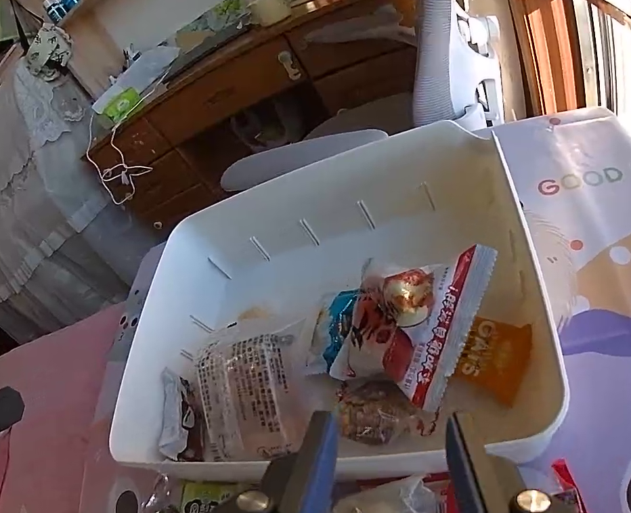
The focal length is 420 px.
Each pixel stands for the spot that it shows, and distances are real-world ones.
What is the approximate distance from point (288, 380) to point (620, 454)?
0.225 meters

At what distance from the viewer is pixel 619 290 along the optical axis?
235 millimetres

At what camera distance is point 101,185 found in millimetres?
1430

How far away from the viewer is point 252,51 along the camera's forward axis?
3.238 ft

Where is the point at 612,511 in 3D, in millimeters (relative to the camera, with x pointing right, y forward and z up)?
(164, 155, -142)

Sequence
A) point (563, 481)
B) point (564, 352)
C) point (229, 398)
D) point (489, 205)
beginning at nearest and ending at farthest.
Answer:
point (563, 481), point (564, 352), point (229, 398), point (489, 205)

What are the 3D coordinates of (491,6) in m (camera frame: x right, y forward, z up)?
(0.322, 0.674, 0.525)

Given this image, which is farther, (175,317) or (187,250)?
(187,250)

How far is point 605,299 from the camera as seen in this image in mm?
236

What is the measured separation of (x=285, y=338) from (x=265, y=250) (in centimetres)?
15.8

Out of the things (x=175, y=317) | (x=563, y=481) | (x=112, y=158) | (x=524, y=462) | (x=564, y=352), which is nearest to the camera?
(x=563, y=481)

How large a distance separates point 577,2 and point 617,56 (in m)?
0.138

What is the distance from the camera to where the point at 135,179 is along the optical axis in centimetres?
133.4

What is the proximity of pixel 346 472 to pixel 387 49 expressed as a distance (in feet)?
3.265

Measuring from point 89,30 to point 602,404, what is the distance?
74.67 inches

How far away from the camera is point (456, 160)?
32.3cm

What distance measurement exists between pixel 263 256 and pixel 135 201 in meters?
1.166

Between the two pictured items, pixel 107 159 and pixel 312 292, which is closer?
pixel 312 292

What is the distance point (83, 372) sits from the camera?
30.65 inches

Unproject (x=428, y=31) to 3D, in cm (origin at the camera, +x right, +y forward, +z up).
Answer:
(11.5, 41.4, 26.4)

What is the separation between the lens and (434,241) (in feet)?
1.131

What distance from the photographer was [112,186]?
1.335 meters

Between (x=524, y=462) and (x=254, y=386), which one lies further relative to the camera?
(x=254, y=386)
